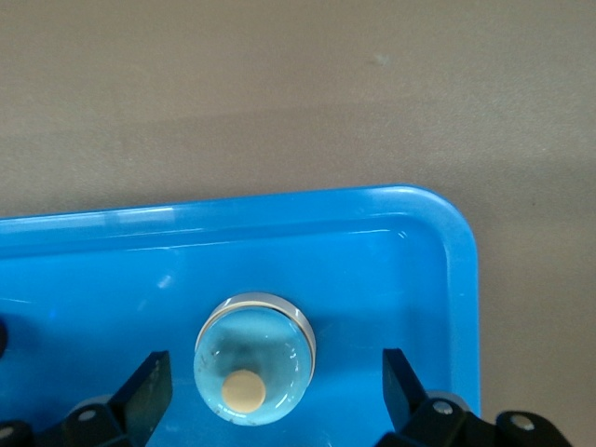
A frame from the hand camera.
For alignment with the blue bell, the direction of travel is left.
